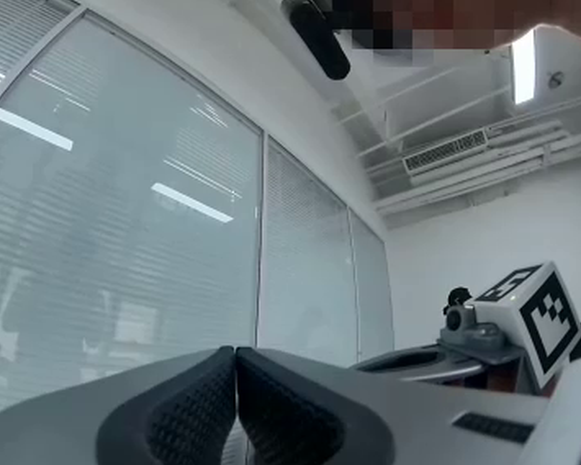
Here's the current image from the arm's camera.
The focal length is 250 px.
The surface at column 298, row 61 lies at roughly 1.90 metres from the camera.
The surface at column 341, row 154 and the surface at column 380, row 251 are 1.04 metres apart.
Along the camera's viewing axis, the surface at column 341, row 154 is 2.23 metres out.
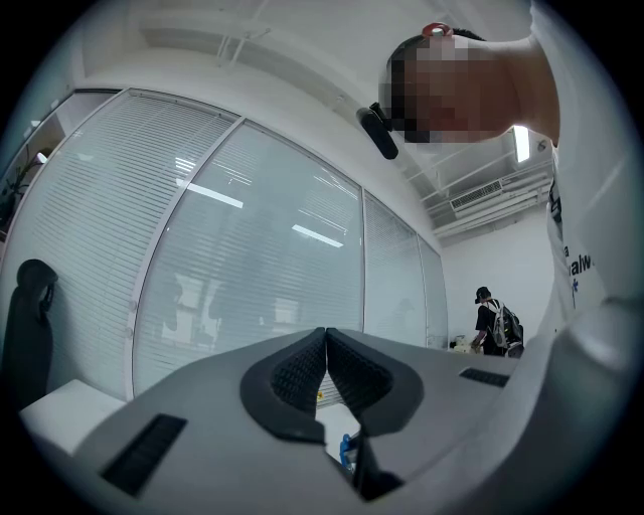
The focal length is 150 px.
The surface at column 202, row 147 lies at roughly 0.54 metres from the camera.
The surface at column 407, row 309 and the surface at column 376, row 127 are 1.35 metres apart.
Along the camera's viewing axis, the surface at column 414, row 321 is 1.19 metres out.
